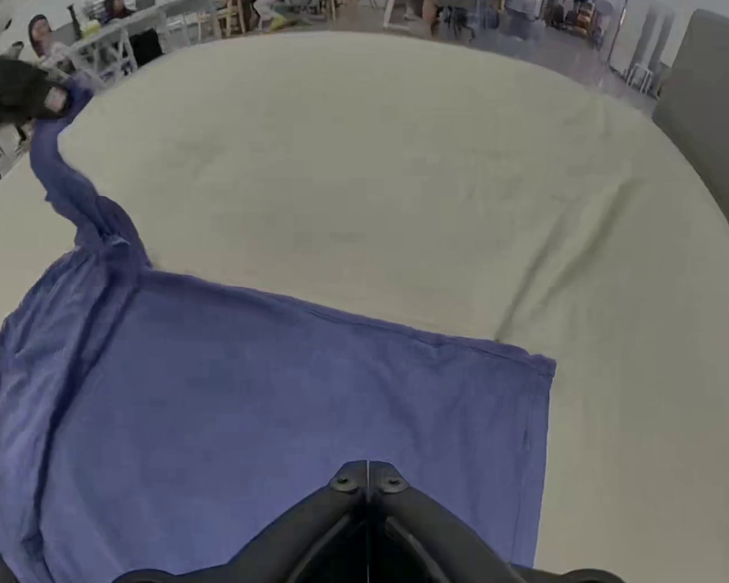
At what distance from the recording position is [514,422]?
204 mm

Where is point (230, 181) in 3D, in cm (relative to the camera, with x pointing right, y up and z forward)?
(-16.2, 13.7, 36.2)

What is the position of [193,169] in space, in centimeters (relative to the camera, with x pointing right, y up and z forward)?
(-23.1, 17.1, 38.5)

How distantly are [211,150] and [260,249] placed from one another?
23.9 centimetres

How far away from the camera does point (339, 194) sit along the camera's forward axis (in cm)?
34.1

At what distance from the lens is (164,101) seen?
1.903ft

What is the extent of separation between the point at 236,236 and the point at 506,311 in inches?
10.43

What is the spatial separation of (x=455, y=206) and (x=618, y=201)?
0.281 m

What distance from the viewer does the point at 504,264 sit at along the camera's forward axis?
0.289 m

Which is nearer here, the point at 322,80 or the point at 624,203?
the point at 624,203

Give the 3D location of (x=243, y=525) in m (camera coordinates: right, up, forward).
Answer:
(-0.080, -0.151, 0.164)

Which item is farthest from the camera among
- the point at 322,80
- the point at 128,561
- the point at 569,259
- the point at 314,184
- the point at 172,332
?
the point at 322,80

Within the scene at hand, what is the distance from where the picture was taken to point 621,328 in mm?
250

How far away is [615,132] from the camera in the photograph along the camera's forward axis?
0.546 m

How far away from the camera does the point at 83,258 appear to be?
27.2 centimetres

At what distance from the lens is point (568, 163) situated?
1.362ft

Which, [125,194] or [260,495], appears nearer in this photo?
[260,495]

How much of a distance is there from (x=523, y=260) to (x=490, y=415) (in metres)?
0.161

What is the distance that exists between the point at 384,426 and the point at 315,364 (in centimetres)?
6.6

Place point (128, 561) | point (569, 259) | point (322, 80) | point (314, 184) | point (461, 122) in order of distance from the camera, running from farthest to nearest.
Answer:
1. point (322, 80)
2. point (461, 122)
3. point (314, 184)
4. point (569, 259)
5. point (128, 561)

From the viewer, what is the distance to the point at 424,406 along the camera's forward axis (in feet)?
0.697

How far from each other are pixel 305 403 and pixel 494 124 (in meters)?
0.512

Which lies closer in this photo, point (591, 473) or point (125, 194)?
point (591, 473)
